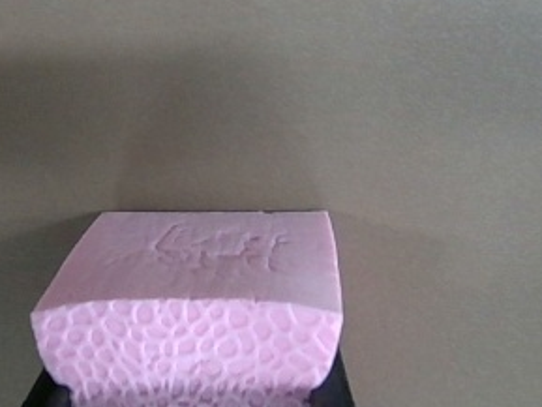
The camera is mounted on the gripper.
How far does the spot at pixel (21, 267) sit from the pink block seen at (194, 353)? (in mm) The vector from the pink block seen at (194, 353) to the spot at pixel (21, 267) has a length of 88 mm.
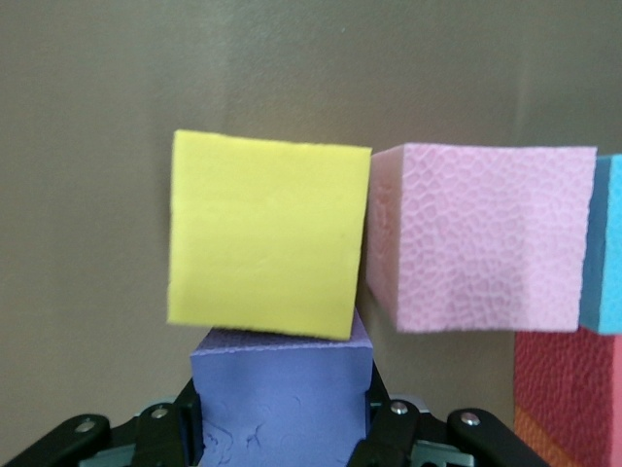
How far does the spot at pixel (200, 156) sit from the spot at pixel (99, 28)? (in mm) The vector from the spot at pixel (99, 28) to the spot at pixel (200, 156) has a length of 102 mm.
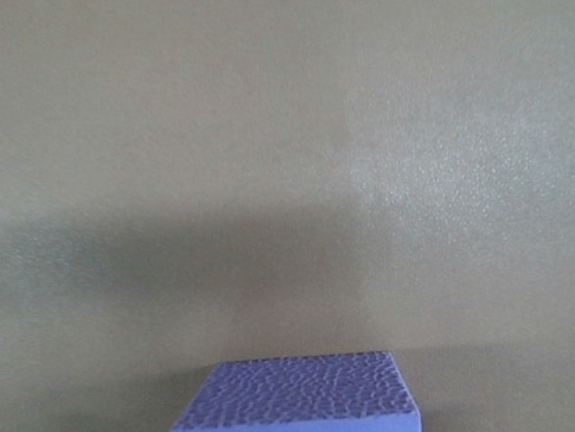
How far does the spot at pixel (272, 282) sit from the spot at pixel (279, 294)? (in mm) The vector from the spot at pixel (279, 294) to the spot at pixel (272, 282) has a length of 5 mm.
